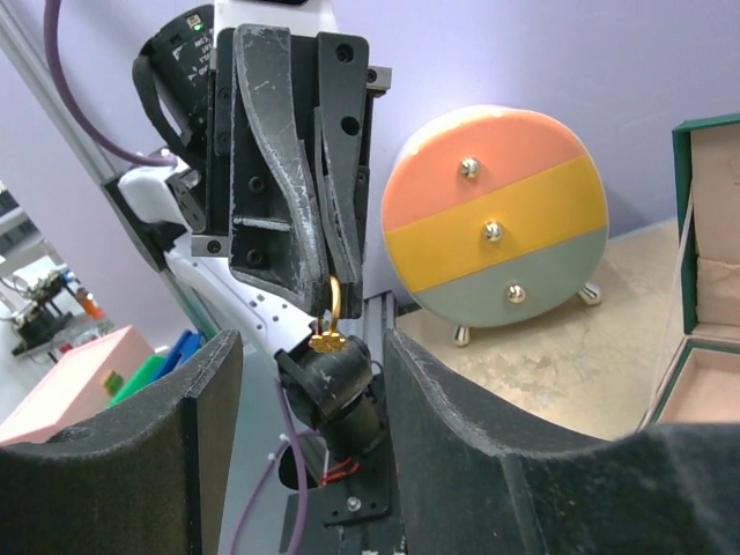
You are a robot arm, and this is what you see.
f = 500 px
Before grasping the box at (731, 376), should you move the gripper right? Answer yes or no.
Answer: yes
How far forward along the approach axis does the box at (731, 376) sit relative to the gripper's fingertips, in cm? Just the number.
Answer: 10.3
